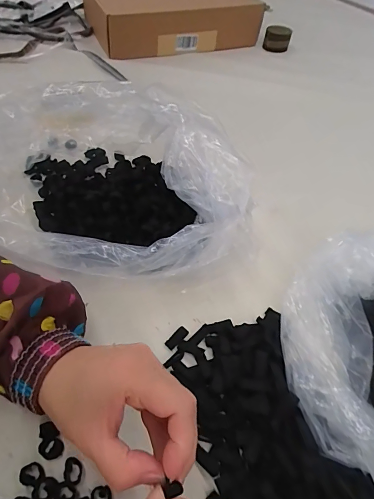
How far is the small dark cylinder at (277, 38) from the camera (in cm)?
78.6
